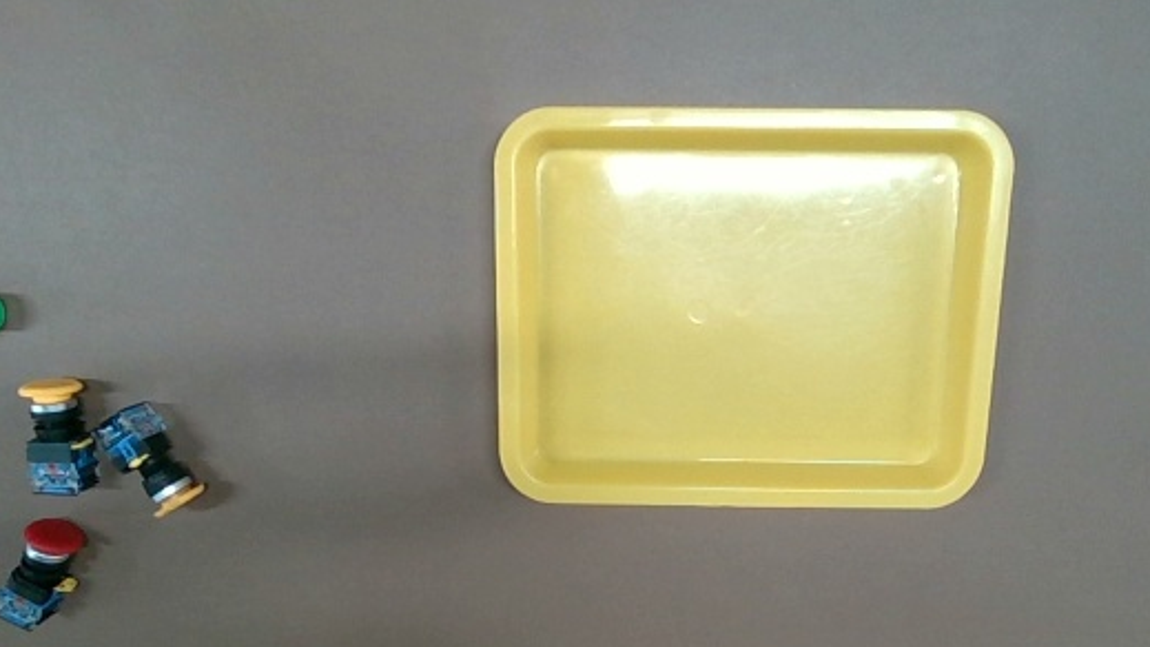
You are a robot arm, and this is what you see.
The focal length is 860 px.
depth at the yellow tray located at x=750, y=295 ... 59.1 centimetres
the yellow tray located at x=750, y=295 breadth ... 33.3 centimetres
